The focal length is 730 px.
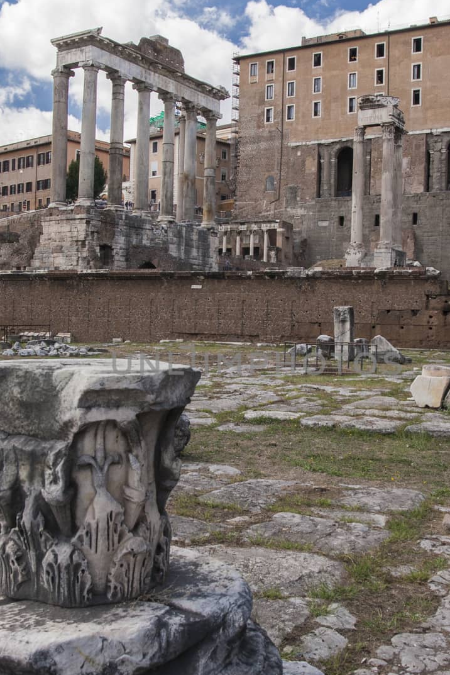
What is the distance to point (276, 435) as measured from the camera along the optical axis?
24.4 feet

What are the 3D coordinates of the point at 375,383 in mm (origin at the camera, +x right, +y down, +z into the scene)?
(2454, 747, 11760)

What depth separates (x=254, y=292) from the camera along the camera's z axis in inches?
841

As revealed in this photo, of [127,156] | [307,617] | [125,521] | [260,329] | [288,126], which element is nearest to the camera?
[125,521]

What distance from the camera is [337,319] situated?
53.3ft

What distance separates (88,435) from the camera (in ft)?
6.86

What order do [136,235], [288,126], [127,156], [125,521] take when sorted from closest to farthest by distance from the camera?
[125,521] < [136,235] < [288,126] < [127,156]

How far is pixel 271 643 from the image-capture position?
215 cm

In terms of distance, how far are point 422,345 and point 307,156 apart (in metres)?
39.1

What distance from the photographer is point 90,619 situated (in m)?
1.95

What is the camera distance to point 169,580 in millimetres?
2217

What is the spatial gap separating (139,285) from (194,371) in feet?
67.7

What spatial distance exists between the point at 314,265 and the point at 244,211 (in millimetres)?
13259

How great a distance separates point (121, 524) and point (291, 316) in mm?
18939

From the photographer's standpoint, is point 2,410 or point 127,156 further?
point 127,156

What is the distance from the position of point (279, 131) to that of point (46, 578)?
188ft

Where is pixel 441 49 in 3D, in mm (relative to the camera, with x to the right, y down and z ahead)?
(15251, -20253, 51341)

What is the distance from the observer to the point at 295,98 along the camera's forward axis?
56.4m

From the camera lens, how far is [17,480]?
7.22 feet

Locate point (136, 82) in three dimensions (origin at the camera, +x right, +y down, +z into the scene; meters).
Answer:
(-4.15, -12.03, 34.97)

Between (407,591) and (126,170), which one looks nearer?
(407,591)

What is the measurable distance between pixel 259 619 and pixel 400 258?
2913cm
